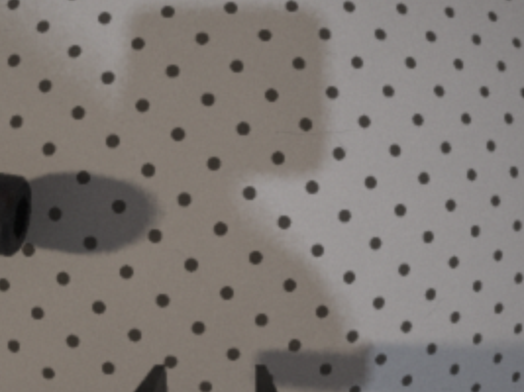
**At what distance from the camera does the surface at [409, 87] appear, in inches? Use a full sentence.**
Relative to the camera, the surface at [409, 87] sits at a depth of 6.9 in.

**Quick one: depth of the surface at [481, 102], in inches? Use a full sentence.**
The z-distance from the camera to the surface at [481, 102] is 7.1 in.

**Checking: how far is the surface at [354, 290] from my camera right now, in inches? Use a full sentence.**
From the lens, the surface at [354, 290] is about 6.7 in away.

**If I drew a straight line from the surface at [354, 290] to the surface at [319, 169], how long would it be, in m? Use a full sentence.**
The segment joining the surface at [354, 290] and the surface at [319, 169] has a length of 0.043 m.

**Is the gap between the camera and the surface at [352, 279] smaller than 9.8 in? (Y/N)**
Y

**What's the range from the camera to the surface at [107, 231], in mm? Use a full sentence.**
The distance between the lens and the surface at [107, 231] is 155 mm.

